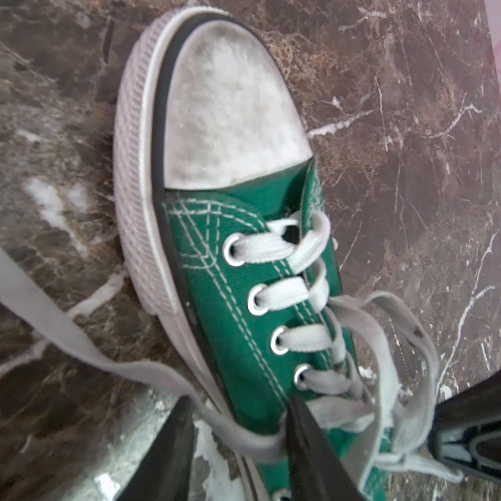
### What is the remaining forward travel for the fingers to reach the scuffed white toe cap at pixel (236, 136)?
33mm

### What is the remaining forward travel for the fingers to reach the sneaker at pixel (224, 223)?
18mm

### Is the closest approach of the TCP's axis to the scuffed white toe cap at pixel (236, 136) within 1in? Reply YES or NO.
NO

